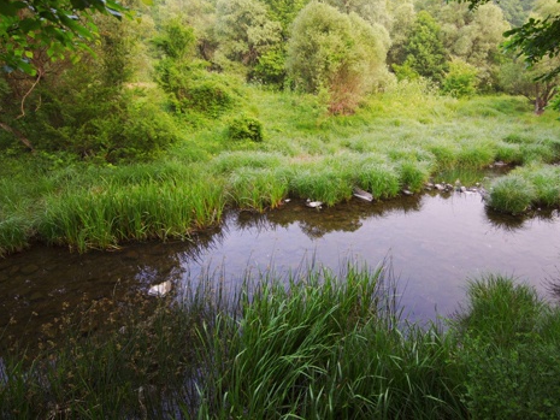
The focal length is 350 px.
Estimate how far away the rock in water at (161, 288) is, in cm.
498.4
